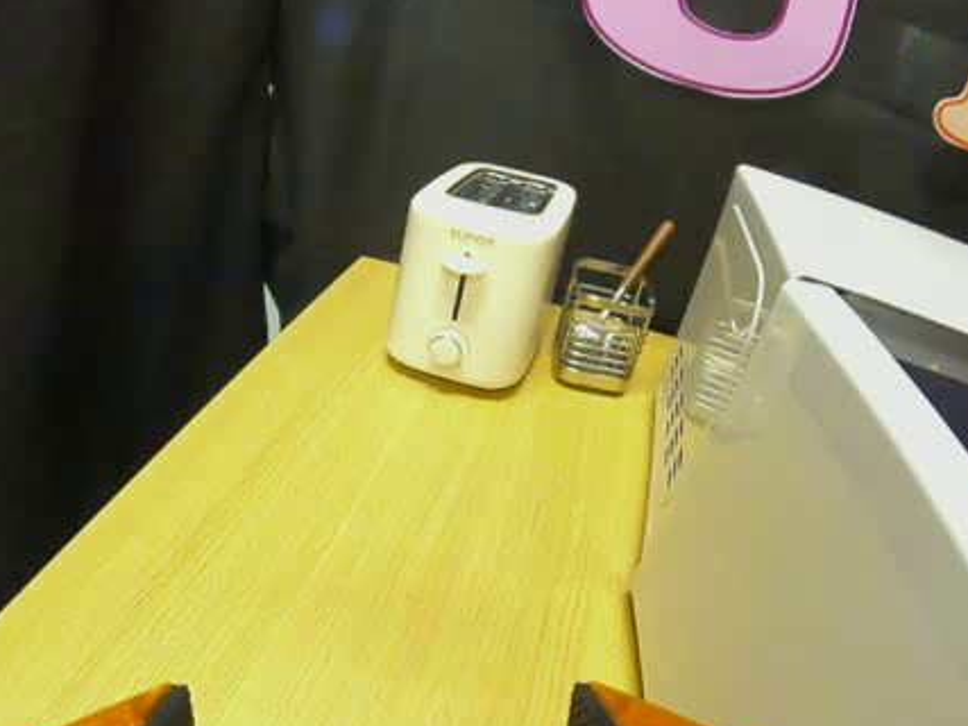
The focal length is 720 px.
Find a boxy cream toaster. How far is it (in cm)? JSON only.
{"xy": [484, 243], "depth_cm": 52.8}
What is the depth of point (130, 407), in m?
0.726
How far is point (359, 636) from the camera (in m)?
0.363
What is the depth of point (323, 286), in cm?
86.4
